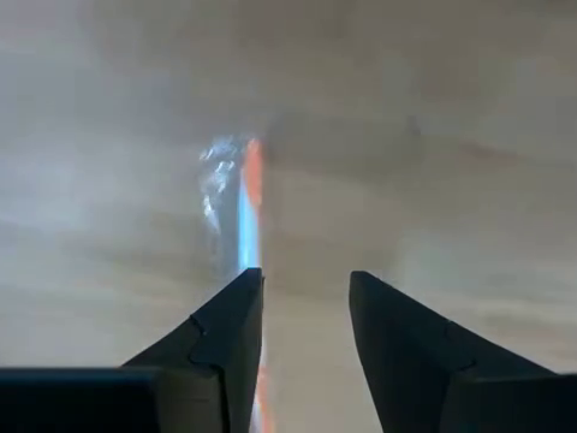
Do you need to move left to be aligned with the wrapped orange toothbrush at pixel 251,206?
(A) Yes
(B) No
(A) Yes
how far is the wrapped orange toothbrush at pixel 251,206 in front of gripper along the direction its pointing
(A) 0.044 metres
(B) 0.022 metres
(A) 0.044 metres
